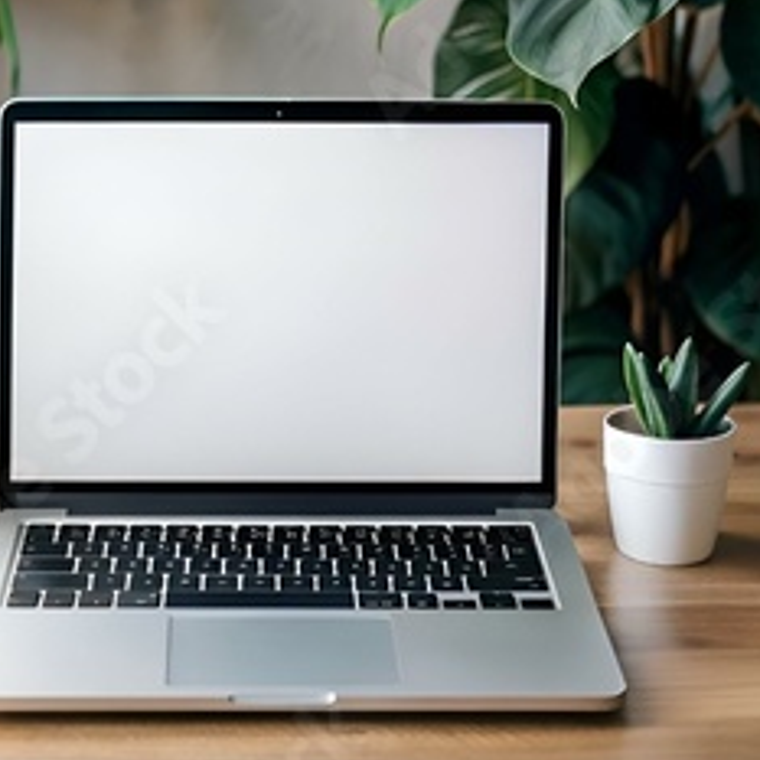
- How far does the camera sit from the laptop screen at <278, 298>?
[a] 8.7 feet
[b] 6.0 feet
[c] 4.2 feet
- [b] 6.0 feet
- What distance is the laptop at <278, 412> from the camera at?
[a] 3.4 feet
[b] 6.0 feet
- [b] 6.0 feet
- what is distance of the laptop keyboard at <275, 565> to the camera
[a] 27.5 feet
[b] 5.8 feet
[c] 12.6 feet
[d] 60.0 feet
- [b] 5.8 feet
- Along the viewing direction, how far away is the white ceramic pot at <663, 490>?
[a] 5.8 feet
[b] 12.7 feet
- [a] 5.8 feet
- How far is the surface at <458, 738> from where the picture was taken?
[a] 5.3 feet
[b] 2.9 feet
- [a] 5.3 feet
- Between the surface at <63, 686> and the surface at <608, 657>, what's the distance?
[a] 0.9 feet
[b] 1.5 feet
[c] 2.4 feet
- [a] 0.9 feet
